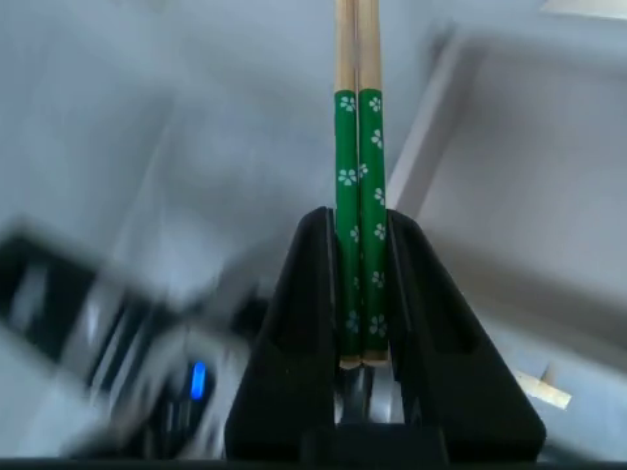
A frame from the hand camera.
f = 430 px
Question: Of the spot at (222, 264) and the spot at (18, 123), which one is farther from the camera? Use a full sentence.
Answer: Of the spot at (18, 123) and the spot at (222, 264), the one sitting further away is the spot at (222, 264).

Question: What distance separates the spot at (562, 153) from the camera? I need it in mm. A rough figure will do. Use a full sentence.
Answer: The scene depth at the spot at (562, 153) is 543 mm.

Question: Tell me the distance from the camera to the spot at (170, 236). I need it in mm. A rough figure will do. Use a full sentence.
Answer: The range from the camera to the spot at (170, 236) is 1218 mm.

Question: From the camera, how far is the spot at (103, 141)? I need it in mm. A rough figure will do. Use a full sentence.
Answer: The spot at (103, 141) is at a depth of 1080 mm.

Question: If you measured straight from the spot at (222, 264) to the spot at (324, 193) with a ruler, what would you get? I need it in mm. A rough figure will do. Use a full sentence.
Answer: The straight-line distance between the spot at (222, 264) and the spot at (324, 193) is 336 mm.

Question: Are the camera and the spot at (324, 193) less than 600 mm apart?
Answer: no

Question: Using depth, how far is the spot at (103, 141) from the spot at (170, 236)? I need it in mm. A rough figure will do. Use a full sentence.
Answer: A straight line from the spot at (103, 141) to the spot at (170, 236) would be 302 mm long.

